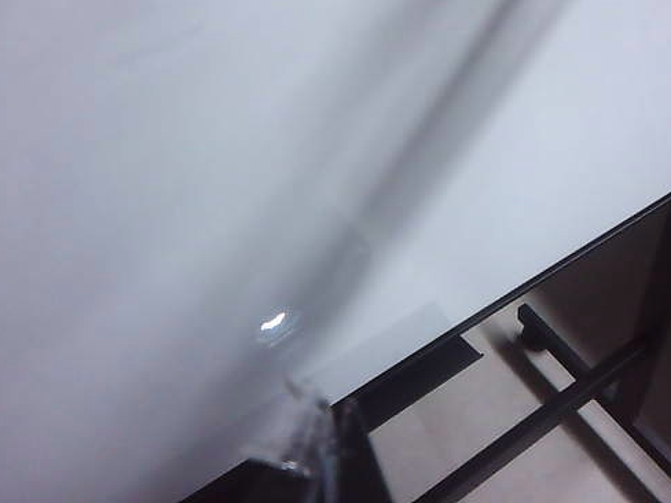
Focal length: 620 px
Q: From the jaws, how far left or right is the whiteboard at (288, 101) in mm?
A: 49 mm to the left
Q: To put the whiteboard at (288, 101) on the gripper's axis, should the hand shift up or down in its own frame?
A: down
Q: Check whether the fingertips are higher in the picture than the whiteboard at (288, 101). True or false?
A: false
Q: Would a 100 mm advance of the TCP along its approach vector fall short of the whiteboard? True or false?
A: true
